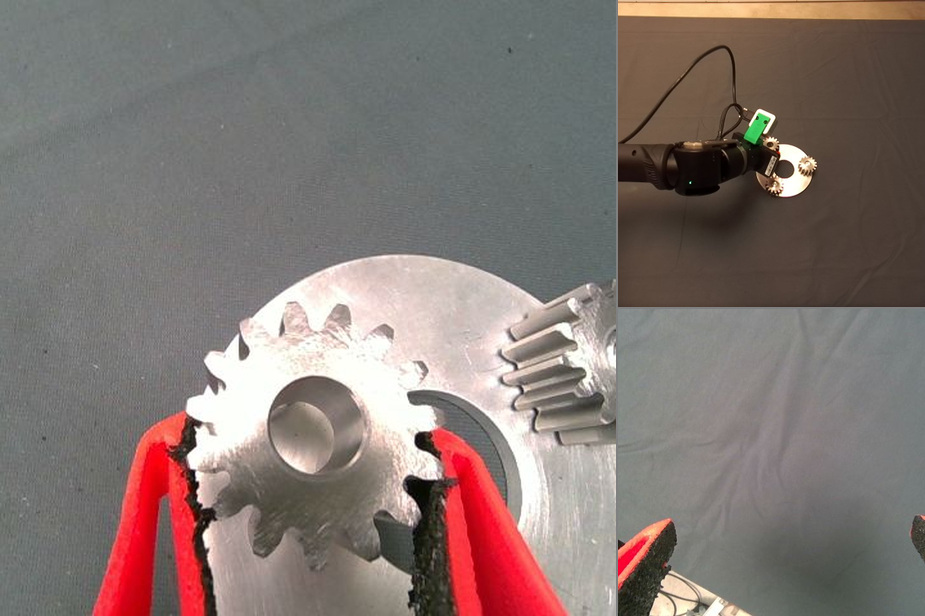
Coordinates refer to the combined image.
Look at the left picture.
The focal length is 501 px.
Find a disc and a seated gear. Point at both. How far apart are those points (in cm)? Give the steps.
Disc: at (449, 322), depth ≈ 14.8 cm
Seated gear: at (597, 366), depth ≈ 12.0 cm
Gap across the image ≈ 2.7 cm
Depth gap = 14.8 - 12.0 = 2.8 cm
Total distance = √(gap across the image² + depth gap²) = √(2.7² + 2.8²) = 3.9 cm
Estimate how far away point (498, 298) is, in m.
0.151
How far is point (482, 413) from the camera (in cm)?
14.1
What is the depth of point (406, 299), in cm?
14.9
